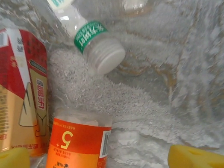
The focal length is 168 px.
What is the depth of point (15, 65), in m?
0.168
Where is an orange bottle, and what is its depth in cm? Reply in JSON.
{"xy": [79, 155], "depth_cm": 13.9}
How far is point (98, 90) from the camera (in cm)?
21.0
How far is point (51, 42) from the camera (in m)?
0.238
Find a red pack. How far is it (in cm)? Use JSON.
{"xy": [11, 95], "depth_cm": 16.0}
